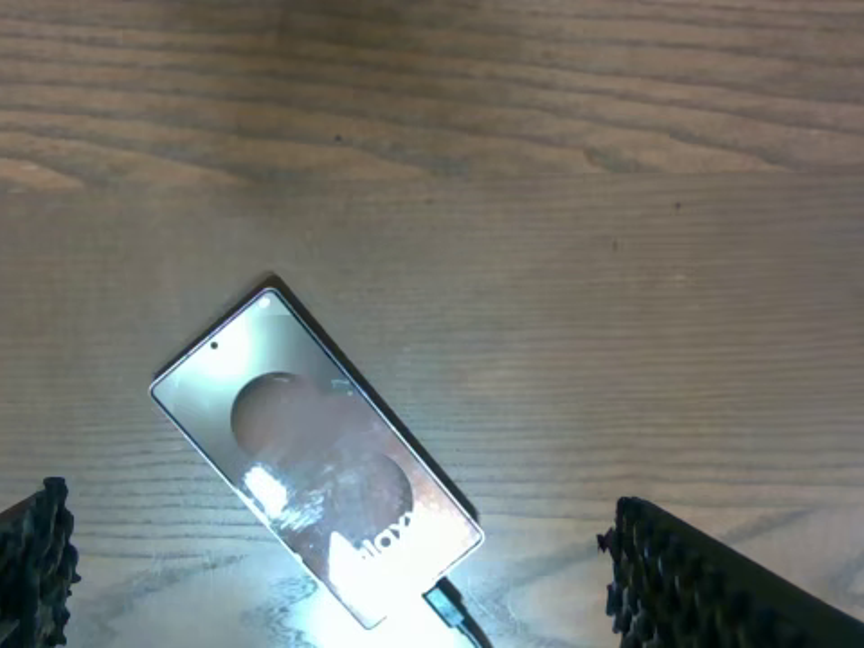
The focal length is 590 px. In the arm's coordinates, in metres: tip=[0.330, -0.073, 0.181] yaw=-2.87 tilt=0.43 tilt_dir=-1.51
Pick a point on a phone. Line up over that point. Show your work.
Phone: pixel (267, 402)
Where the gripper would land: (318, 382)
Gap right in the picture ≈ -0.023 m
Gap up in the picture ≈ -0.009 m
Picture right, in the arm's axes = (cos(yaw), sin(yaw)) = (cos(-2.87), sin(-2.87)) = (-0.963, -0.268)
Picture up, in the arm's axes = (-sin(yaw), cos(yaw)) = (0.268, -0.963)
Move = gap right × picture right + gap up × picture up = -0.023 × (-0.963, -0.268) + (-0.009) × (0.268, -0.963) = (0.020, 0.015) m
New position = tip + move = (0.330, -0.073) + (0.020, 0.015) = (0.350, -0.058) m
Distance to move = √(0.020² + 0.015²) = 0.025 m
Lined up to begin with (within 0.02 m)? 0.025 ≥ 0.02, so no
